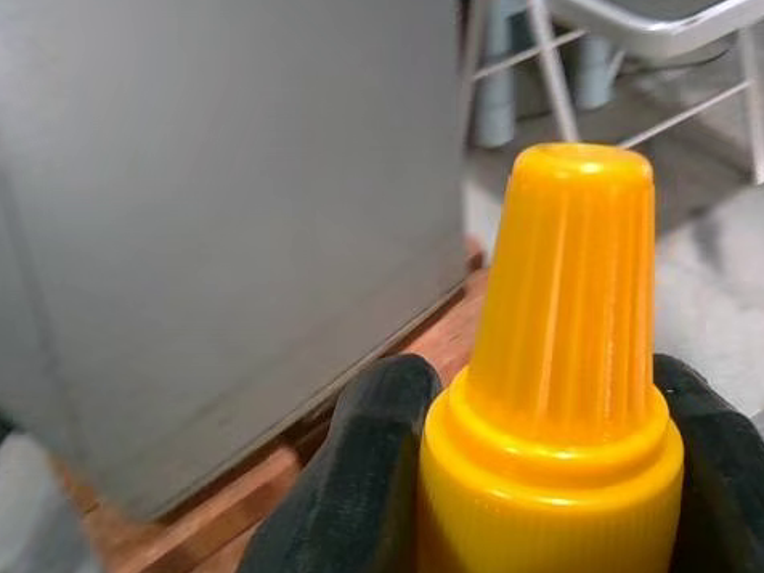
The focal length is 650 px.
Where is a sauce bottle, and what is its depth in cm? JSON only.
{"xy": [552, 438], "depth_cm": 6.3}
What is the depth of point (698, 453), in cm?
7.1
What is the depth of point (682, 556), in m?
0.071
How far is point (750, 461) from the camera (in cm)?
6.9
